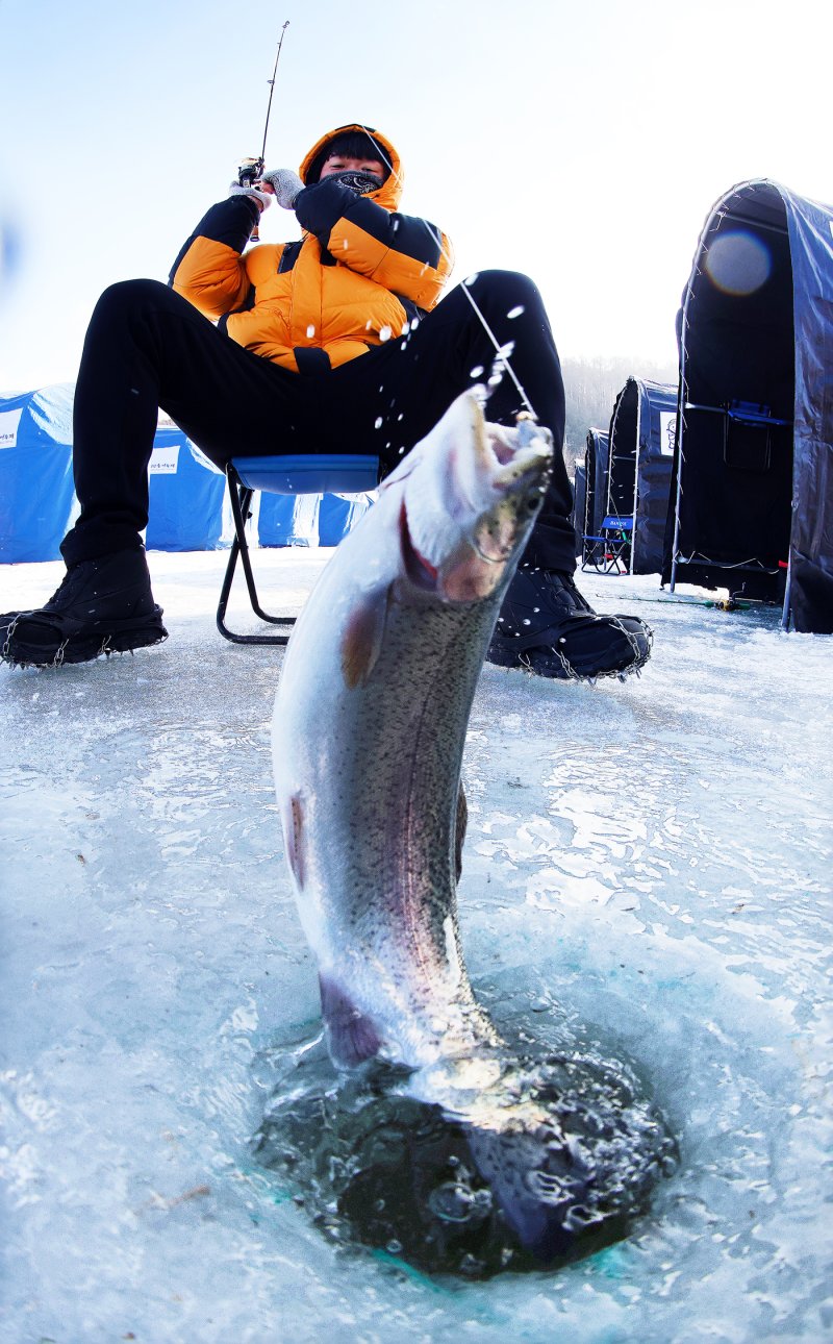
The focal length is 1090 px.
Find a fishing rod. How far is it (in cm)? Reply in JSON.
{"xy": [257, 165], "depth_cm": 227.0}
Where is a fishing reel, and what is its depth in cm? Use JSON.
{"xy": [249, 180], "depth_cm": 224.5}
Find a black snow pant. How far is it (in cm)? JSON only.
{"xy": [299, 403], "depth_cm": 195.2}
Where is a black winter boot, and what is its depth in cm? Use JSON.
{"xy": [564, 631], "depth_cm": 176.4}
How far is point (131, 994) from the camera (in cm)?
92.2
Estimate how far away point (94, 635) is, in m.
1.803
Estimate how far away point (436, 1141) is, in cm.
81.0
